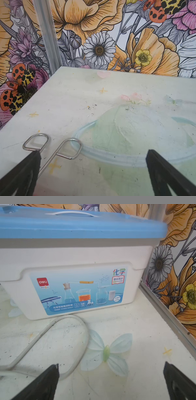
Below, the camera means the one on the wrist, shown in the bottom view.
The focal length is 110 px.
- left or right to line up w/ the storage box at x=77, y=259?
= left
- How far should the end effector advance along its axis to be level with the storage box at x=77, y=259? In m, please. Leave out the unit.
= 0.133
